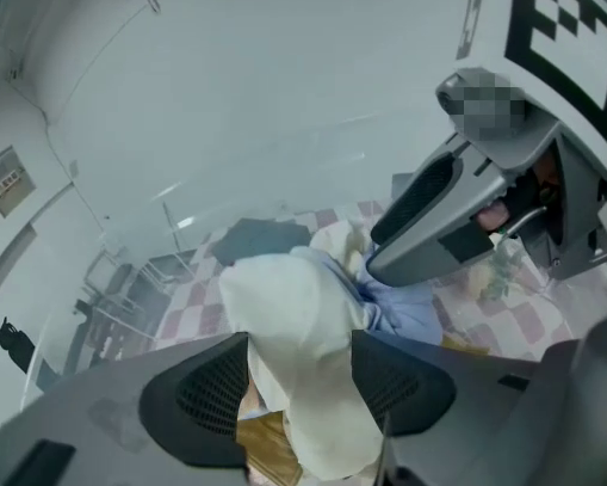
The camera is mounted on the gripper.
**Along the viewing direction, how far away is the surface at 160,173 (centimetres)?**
approx. 98.8 centimetres

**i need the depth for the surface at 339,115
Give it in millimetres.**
approx. 764 millimetres

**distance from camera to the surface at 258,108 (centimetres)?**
approx. 75.6 centimetres

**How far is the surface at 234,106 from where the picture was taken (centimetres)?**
approx. 75.2 centimetres

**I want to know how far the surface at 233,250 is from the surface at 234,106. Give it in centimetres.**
approx. 79.0 centimetres

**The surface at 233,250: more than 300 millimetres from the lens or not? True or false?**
true

